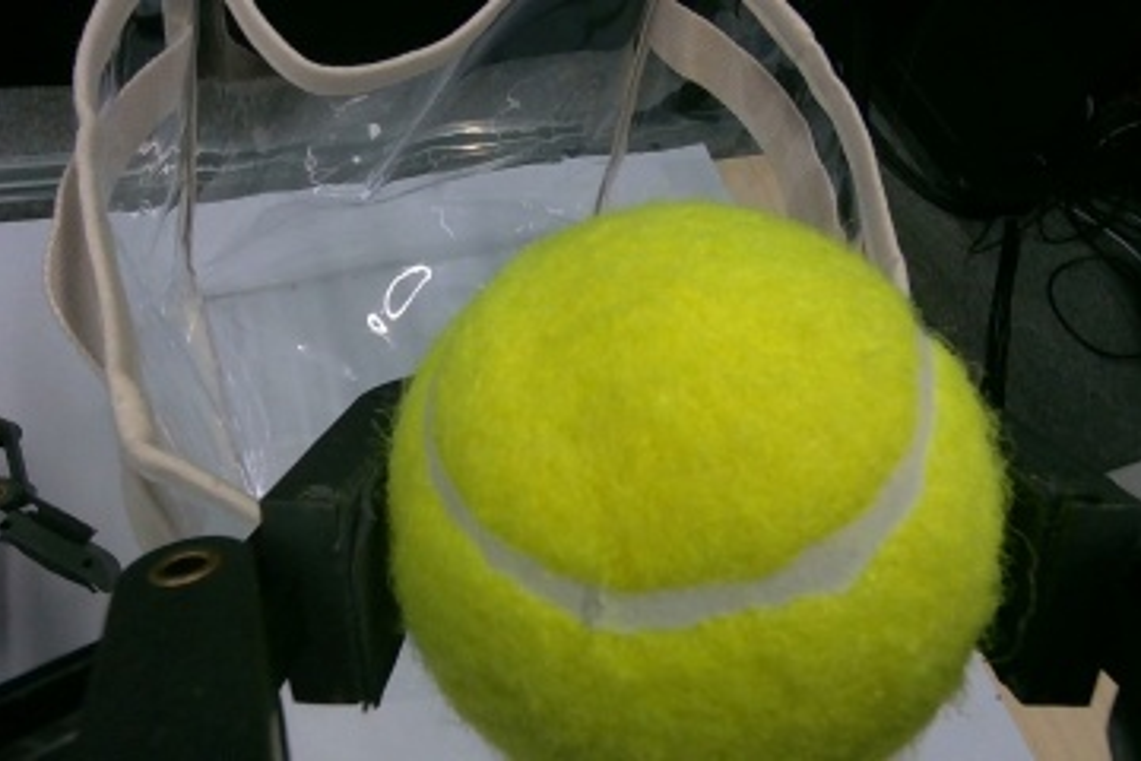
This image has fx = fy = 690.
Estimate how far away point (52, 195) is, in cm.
114.2
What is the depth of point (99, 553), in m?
0.239
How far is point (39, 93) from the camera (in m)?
1.225
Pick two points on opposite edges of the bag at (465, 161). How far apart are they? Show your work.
Actual span ≈ 24.6 cm
Endpoints: (54, 309), (812, 38)
Apparent span = √((812 − 54)² + (309 − 38)²) = 805 px
